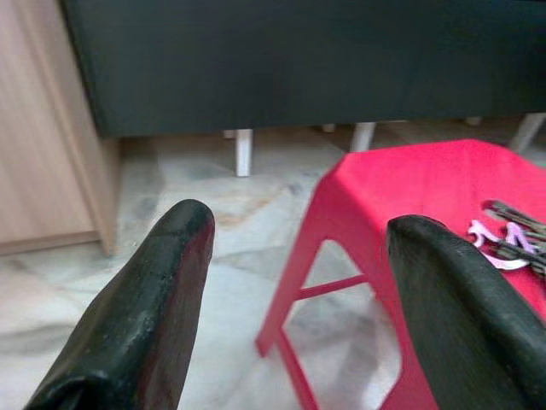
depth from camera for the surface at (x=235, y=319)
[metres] Estimated at 0.727 m.
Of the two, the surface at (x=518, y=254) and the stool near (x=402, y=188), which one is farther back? The stool near (x=402, y=188) is the more distant one.
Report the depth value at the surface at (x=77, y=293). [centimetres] Around 74.0 cm.
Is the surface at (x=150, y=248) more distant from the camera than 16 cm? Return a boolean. False
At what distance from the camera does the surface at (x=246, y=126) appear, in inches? About 34.9 in.
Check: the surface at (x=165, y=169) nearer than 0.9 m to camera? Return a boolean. False
